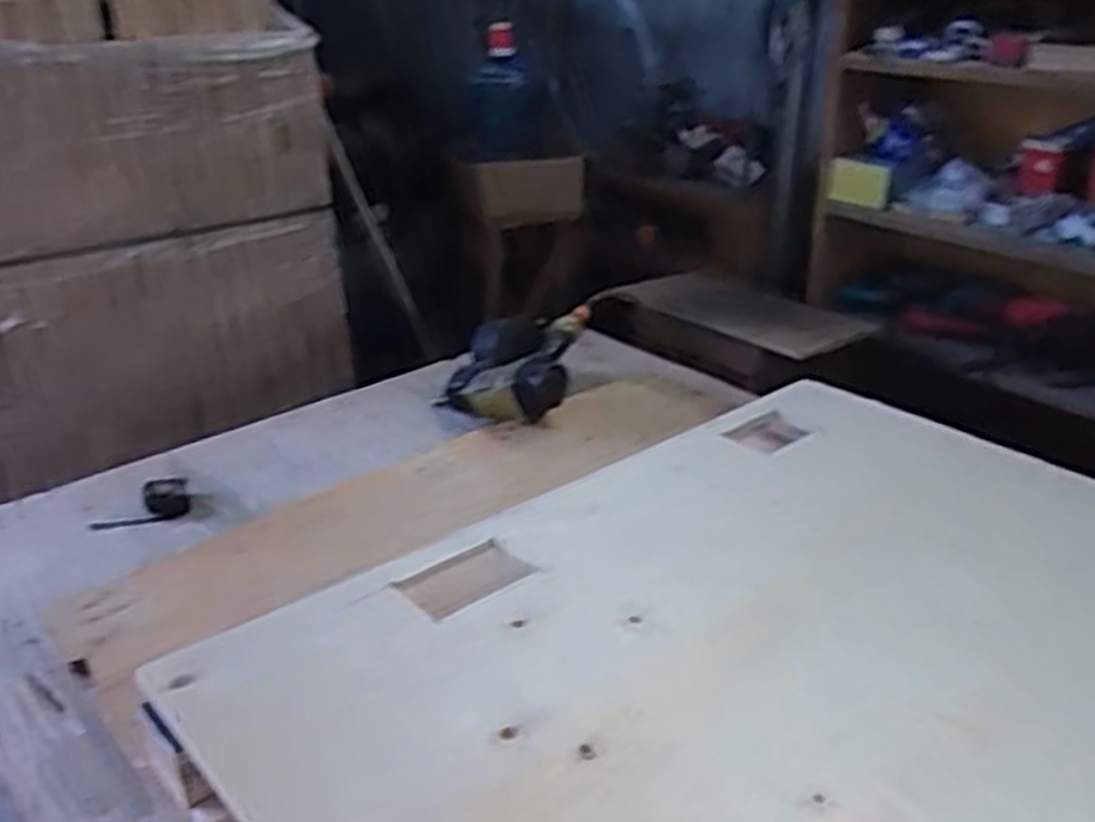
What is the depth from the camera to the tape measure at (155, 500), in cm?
139.4
